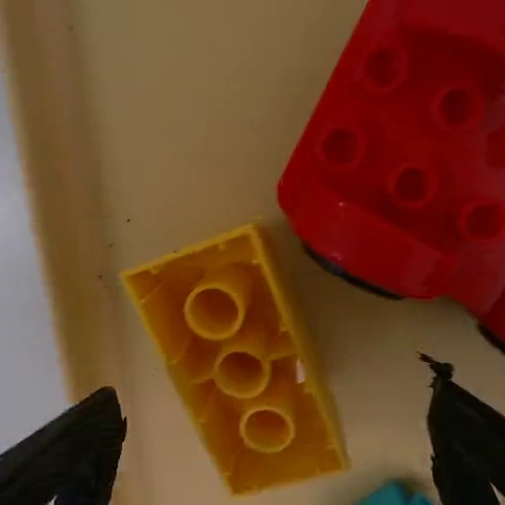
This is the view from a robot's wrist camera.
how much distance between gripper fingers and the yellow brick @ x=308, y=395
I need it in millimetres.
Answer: 11 millimetres.
